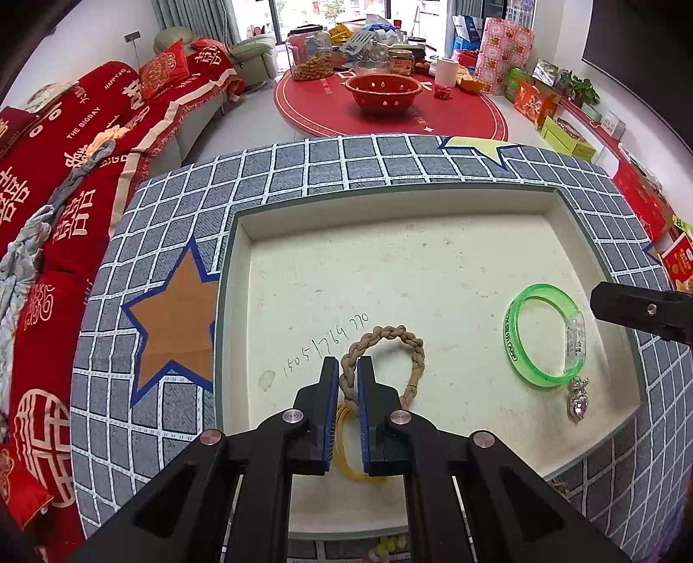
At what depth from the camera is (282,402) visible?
5.94 inches

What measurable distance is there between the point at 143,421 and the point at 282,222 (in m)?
0.196

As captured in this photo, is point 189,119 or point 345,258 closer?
point 345,258

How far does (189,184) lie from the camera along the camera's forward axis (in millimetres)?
265

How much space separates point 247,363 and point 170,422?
8.1 cm

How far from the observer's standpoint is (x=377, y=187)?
18.3 cm

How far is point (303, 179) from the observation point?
244mm

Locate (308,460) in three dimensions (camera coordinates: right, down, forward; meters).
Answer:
(-0.012, 0.047, 0.066)

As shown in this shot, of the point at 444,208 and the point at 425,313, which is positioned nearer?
the point at 425,313

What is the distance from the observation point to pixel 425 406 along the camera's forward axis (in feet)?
0.471

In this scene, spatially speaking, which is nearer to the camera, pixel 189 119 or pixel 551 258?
pixel 551 258

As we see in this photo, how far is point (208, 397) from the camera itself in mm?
155

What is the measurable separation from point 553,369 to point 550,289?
58mm

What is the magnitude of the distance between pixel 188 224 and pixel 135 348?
5.24 inches

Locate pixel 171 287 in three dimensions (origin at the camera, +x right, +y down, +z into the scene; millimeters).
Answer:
(-157, -8, 197)

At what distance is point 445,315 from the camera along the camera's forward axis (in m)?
0.168

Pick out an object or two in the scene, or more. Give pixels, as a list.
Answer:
- braided tan rope bracelet (380, 346)

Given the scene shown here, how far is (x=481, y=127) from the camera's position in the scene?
0.495m
